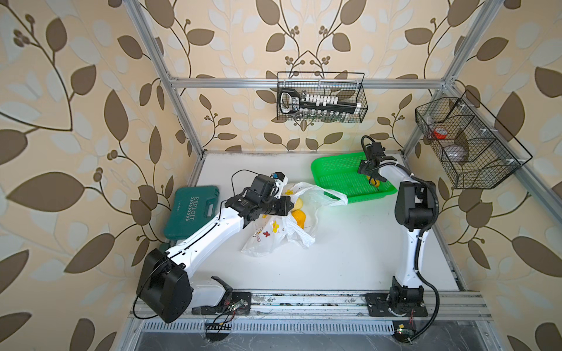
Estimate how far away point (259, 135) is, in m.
1.19
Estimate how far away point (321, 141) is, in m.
1.23
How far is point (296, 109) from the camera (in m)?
0.89
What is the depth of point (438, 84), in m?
0.94
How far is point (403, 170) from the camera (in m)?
0.70
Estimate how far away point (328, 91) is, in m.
0.96
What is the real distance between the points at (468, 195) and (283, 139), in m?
0.88
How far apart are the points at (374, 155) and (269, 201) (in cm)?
48.8
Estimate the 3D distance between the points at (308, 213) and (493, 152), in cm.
68.2
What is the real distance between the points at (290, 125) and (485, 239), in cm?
92.7
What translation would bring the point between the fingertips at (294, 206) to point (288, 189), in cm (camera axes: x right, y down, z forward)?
-2.2, -5.8, 7.5
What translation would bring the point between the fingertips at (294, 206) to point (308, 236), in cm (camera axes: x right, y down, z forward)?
4.6, 8.5, -9.0
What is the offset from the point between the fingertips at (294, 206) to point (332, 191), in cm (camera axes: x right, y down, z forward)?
15.2, -5.4, 4.2
